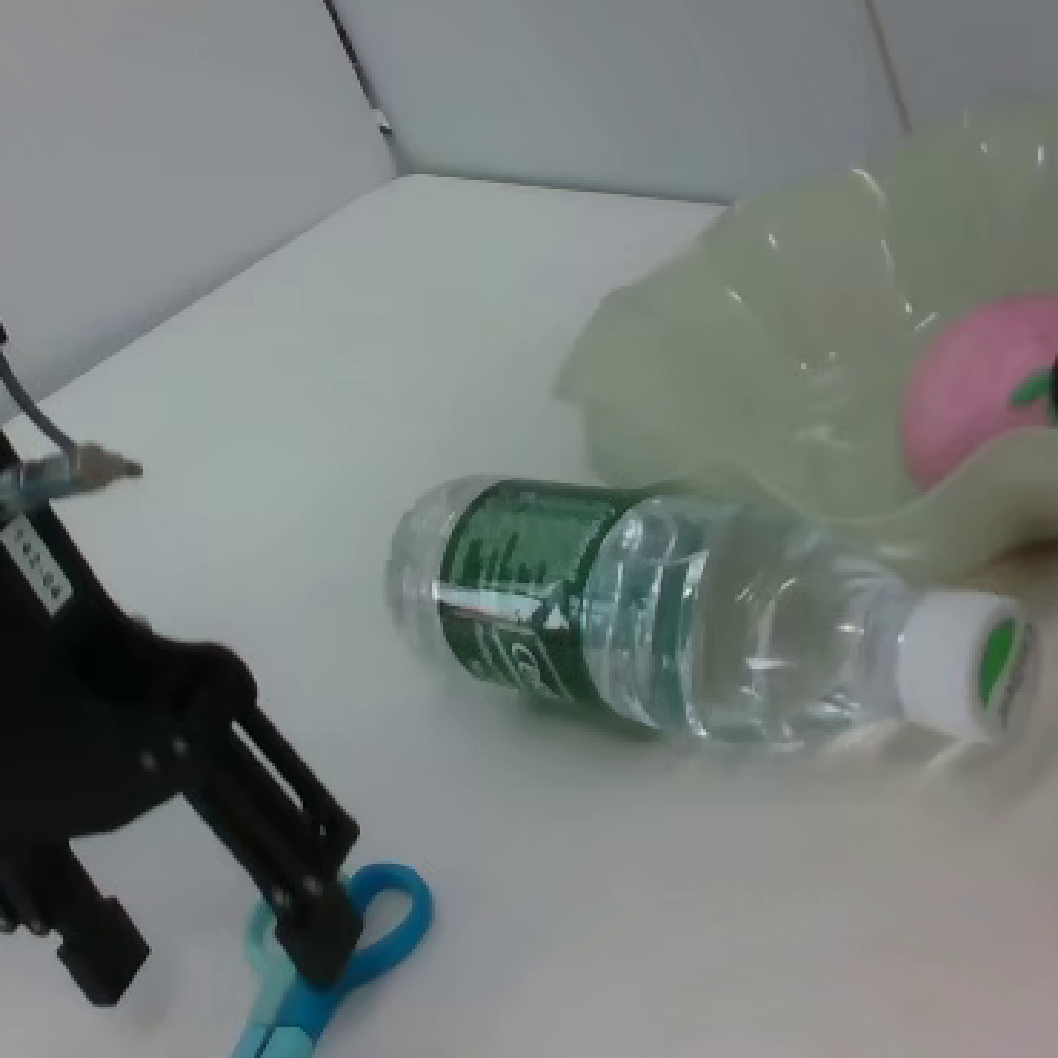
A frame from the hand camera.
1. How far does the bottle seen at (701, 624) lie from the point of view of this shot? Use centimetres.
41.6 cm
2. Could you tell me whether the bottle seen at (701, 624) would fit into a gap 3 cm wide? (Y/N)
N
